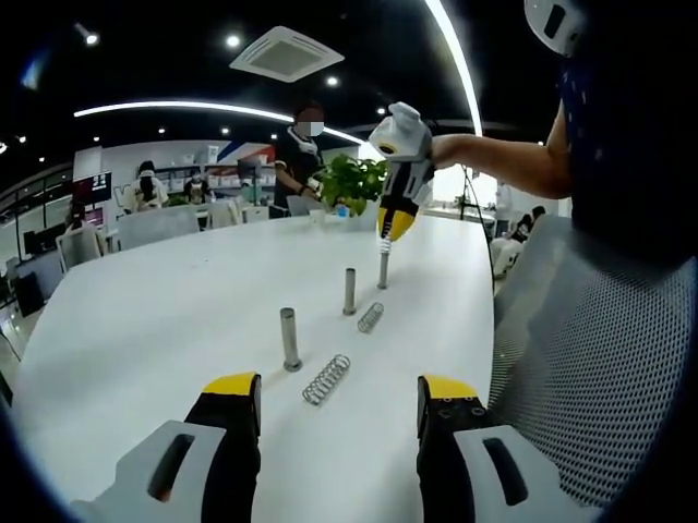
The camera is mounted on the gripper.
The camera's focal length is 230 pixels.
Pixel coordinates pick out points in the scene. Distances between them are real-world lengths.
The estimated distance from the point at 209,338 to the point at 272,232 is 73 cm.
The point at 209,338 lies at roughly 22 cm from the camera.
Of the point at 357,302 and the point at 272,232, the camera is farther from the point at 272,232.
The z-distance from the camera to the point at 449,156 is 29 cm.
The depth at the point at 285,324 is 17 cm.
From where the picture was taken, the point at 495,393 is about 18 cm away.
